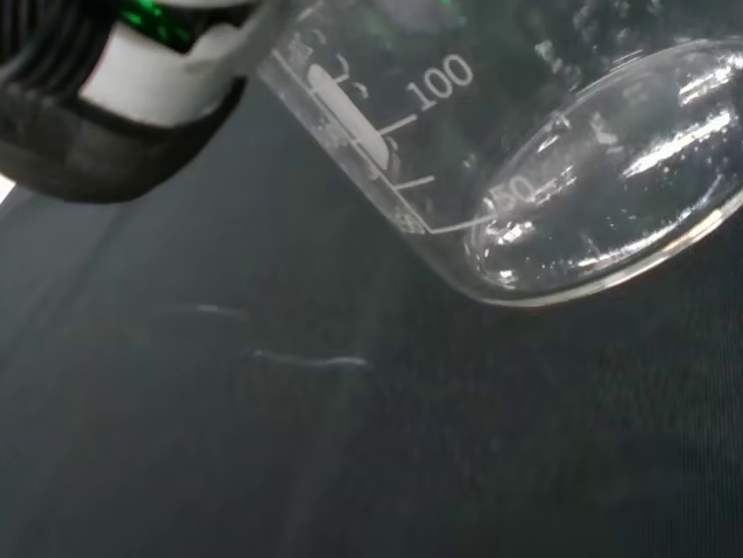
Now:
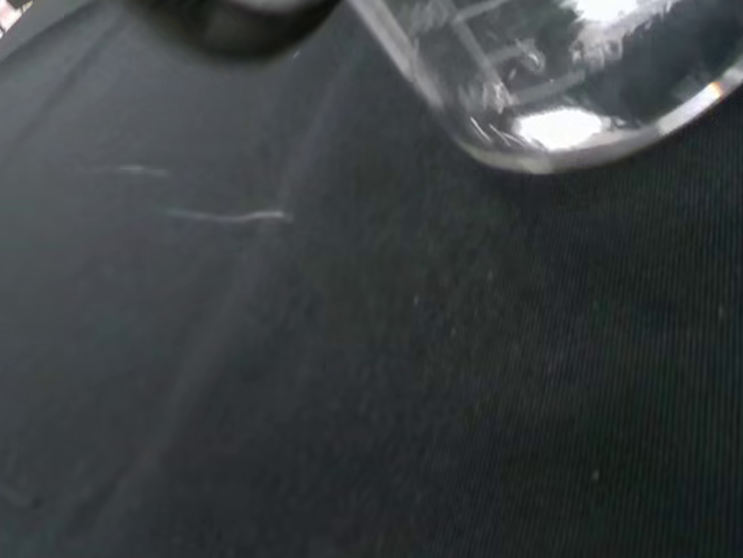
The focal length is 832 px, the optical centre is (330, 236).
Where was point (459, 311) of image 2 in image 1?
[534, 454]
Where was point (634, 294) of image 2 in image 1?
[673, 443]
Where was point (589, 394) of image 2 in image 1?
[648, 525]
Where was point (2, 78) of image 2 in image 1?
[47, 208]
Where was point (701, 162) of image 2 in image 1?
[712, 335]
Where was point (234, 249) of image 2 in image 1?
[323, 392]
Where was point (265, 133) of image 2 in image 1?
[333, 283]
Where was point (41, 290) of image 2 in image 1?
[139, 425]
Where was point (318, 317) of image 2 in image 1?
[412, 457]
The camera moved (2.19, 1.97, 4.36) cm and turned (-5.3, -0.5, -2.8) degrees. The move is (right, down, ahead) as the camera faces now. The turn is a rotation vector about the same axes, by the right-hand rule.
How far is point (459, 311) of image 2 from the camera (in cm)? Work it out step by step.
Match in image 1: (534, 454)
Lens distortion: small
Corrected for the turn = (534, 454) rotated by (5.3, 0.5, 2.8) degrees = (529, 383)
Parallax in y = 383 − 311 = 72 px
Pixels from centre = 383 − 236 = 147 px
Depth = (focal length × move down − pixels from centre × move ahead) / parallax = (832 × 1.97 − 147 × 4.36) / 72 = (1639.04 − 640.92) / 72 = 998.12 / 72 = 13.9 cm
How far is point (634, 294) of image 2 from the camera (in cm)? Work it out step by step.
Match in image 1: (673, 443)
Lens distortion: small
Corrected for the turn = (673, 443) rotated by (5.3, 0.5, 2.8) degrees = (666, 380)
Parallax in y = 380 − 294 = 86 px
Pixels from centre = 380 − 236 = 144 px
Depth = (focal length × move down − pixels from centre × move ahead) / parallax = (832 × 1.97 − 144 × 4.36) / 86 = (1639.04 − 627.84) / 86 = 1011.2 / 86 = 11.8 cm
